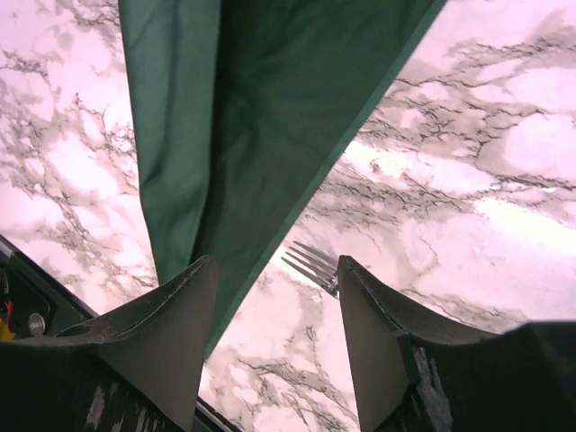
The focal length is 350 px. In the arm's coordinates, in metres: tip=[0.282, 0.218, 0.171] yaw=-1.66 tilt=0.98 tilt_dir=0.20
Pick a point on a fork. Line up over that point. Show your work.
Fork: pixel (309, 261)
Where the gripper would land: (356, 249)
Offset right in the image ≈ -0.041 m
Offset up in the image ≈ -0.011 m
Image right, in the arm's axes = (cos(yaw), sin(yaw)) = (cos(-1.66), sin(-1.66)) = (-0.089, -0.996)
Image up, in the arm's axes = (-sin(yaw), cos(yaw)) = (0.996, -0.089)
Move = offset right * image right + offset up * image up = -0.041 * (-0.089, -0.996) + (-0.011) * (0.996, -0.089) = (-0.007, 0.042) m
Target = tip + move = (0.282, 0.218) + (-0.007, 0.042) = (0.275, 0.260) m
Distance to move = sqrt((-0.007)^2 + 0.042^2) = 0.043 m
Lined up before moving (within 0.02 m)? 0.043 >= 0.02, so no
